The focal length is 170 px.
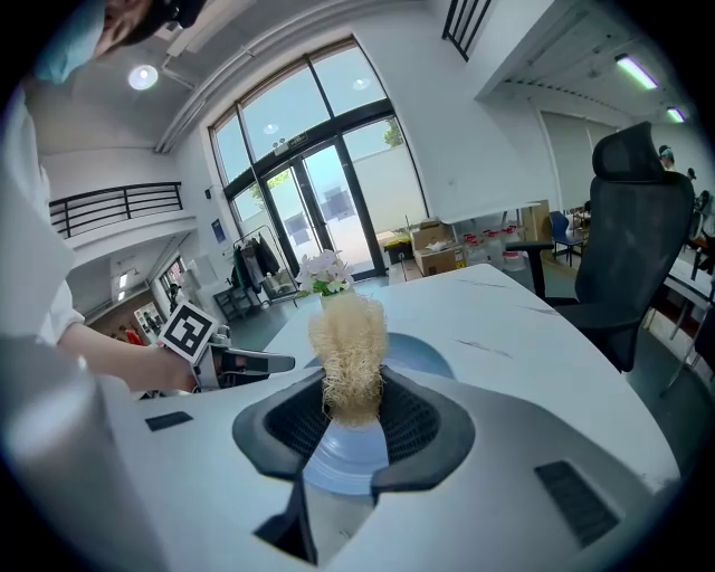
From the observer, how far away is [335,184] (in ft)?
8.194

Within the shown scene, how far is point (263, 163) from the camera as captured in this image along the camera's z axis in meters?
2.479

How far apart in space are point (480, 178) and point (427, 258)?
4.982ft

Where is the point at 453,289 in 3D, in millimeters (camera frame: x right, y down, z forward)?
(268, 20, 421)

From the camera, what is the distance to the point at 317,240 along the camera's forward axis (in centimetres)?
290.3

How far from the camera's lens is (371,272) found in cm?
290.0

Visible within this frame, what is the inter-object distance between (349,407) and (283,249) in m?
3.326

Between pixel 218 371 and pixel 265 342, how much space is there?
7.704 ft

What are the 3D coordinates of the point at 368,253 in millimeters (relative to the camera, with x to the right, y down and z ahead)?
(230, -502, 2818)

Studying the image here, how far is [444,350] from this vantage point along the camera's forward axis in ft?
0.856

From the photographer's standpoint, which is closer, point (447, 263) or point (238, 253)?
point (447, 263)

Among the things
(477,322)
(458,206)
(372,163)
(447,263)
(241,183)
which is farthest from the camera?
(241,183)

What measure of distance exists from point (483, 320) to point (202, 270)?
15.396 ft

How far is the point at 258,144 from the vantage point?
238.8 cm

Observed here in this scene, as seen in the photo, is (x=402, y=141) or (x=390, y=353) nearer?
(x=390, y=353)

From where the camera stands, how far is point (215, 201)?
264.2 centimetres

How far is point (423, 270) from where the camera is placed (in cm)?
174.6
